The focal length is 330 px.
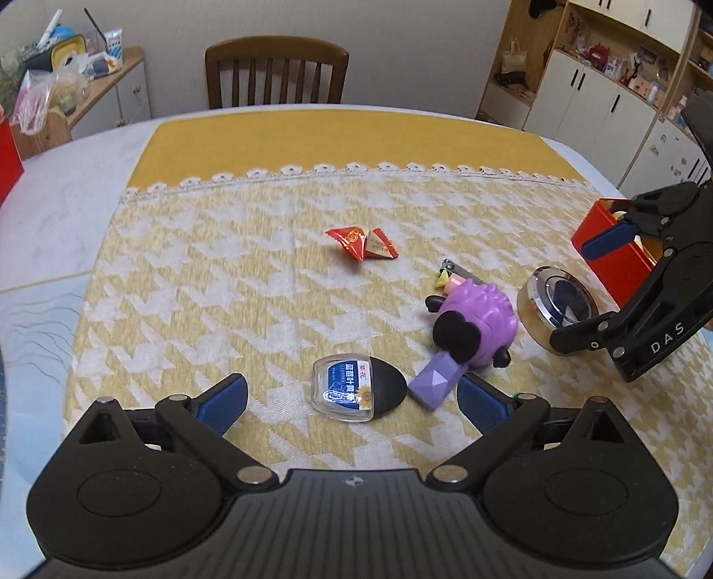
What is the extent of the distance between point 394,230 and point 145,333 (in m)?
0.208

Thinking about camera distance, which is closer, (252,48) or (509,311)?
(509,311)

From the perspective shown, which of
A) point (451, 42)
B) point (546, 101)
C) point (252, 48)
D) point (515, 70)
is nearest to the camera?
point (252, 48)

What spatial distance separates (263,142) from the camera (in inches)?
13.50

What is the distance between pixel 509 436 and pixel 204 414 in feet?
0.303

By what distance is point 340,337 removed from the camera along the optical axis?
0.678ft

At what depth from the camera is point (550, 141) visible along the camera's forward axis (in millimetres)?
540

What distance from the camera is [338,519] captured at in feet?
0.160

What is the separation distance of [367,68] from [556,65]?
1.832m

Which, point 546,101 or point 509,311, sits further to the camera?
point 546,101

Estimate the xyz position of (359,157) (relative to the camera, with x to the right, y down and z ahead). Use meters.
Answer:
(0.007, -0.154, 0.345)

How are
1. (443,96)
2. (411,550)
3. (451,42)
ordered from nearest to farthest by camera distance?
(411,550) < (451,42) < (443,96)

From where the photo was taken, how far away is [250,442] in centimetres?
15.8

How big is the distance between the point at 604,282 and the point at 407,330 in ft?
0.802

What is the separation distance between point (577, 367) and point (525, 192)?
0.243 meters

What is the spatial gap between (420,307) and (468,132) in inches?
14.55

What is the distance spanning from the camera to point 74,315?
0.601 feet

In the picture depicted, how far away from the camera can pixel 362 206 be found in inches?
11.44

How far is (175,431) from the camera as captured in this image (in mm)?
73

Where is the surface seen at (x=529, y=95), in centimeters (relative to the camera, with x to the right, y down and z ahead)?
(145.0, -165.4, 209.1)

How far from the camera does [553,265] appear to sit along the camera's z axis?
285 mm

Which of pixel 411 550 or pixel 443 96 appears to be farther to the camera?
pixel 443 96

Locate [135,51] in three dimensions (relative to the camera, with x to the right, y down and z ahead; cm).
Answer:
(-64.2, -72.3, 61.5)
